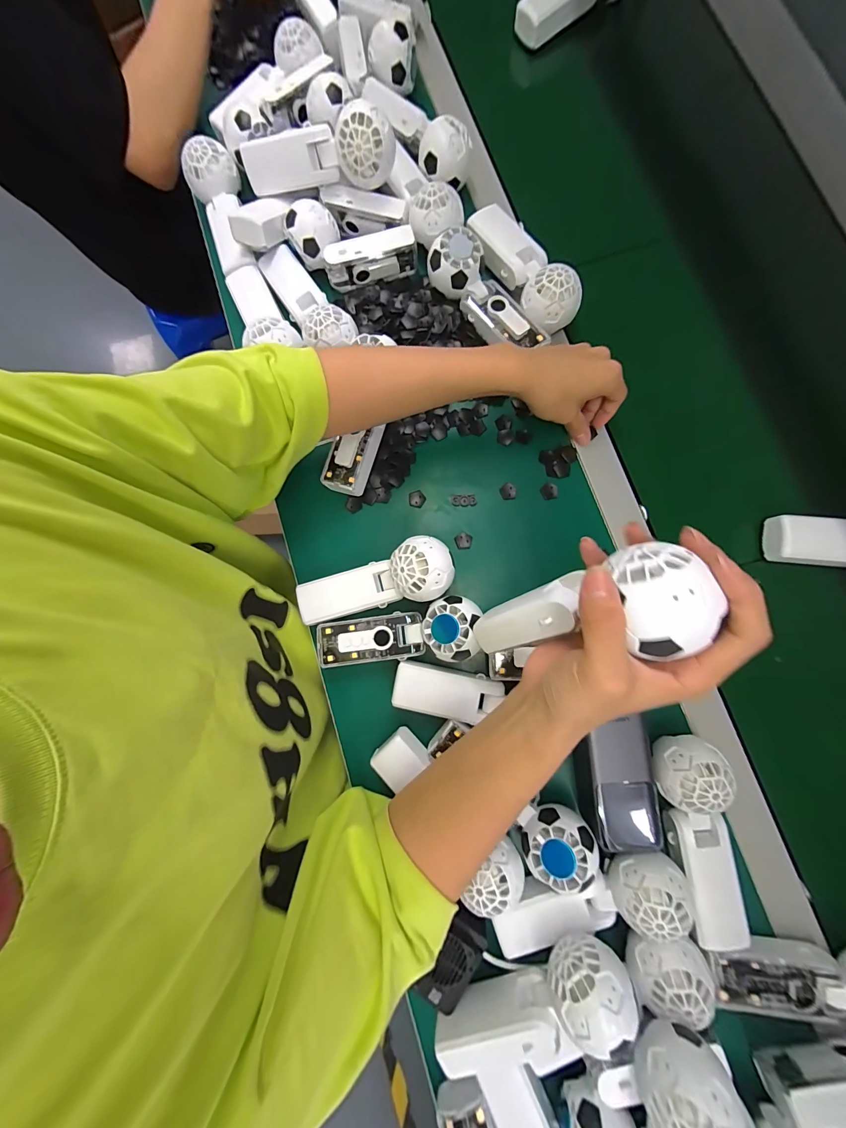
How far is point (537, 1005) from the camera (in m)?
0.271
